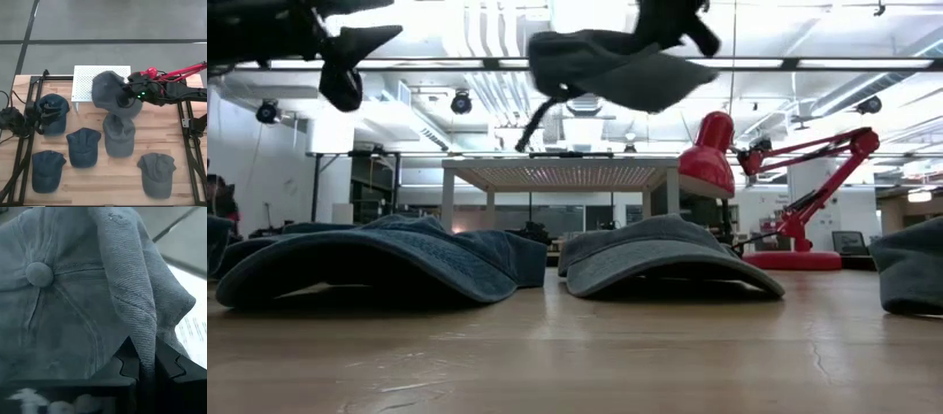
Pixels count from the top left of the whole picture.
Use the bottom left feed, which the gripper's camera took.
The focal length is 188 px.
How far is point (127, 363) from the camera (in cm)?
6.8
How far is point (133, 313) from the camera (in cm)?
8.4
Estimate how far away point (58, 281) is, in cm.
13.7
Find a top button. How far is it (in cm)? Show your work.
Position in the image: (38, 273)
Endpoints: (36, 285), (42, 263)
Span in pixels = √((42 − 36)² + (285 − 263)²) = 23 px
Actual span ≈ 1.7 cm
Distance from the camera = focal length × actual span ÷ span in pixels = 188 × 1.7 ÷ 23 = 13.9 cm
